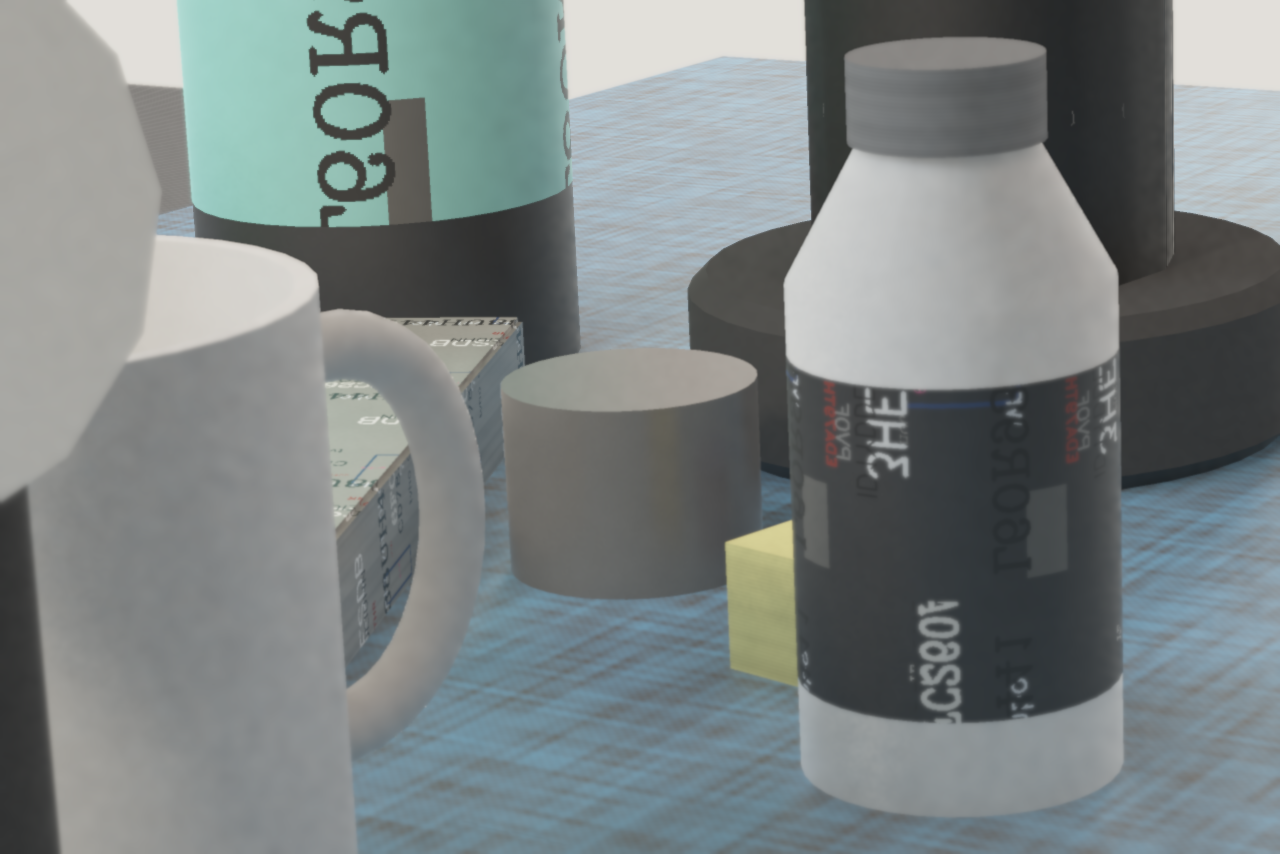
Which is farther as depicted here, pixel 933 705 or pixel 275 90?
pixel 275 90

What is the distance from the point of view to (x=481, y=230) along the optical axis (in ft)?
2.636

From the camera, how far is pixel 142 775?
0.452 metres

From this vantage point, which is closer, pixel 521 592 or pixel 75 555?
pixel 75 555

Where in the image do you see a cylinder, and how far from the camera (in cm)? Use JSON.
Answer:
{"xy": [630, 470], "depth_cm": 65.0}

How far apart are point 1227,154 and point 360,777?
531 millimetres

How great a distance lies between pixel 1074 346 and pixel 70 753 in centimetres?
16.7

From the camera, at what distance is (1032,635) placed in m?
0.538

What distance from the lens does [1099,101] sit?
28.23 inches

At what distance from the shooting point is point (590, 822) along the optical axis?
0.549 m

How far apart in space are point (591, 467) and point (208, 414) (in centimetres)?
20.7

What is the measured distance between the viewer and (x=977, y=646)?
1.762ft

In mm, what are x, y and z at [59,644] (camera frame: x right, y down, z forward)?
(-71, 27, 444)

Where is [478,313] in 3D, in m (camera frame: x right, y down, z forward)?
(-0.036, -0.025, 0.807)

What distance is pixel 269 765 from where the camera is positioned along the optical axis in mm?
466

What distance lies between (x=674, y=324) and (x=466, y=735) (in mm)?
288

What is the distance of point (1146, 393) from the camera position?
0.704 metres

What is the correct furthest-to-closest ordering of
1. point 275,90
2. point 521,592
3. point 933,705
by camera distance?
point 275,90 > point 521,592 > point 933,705
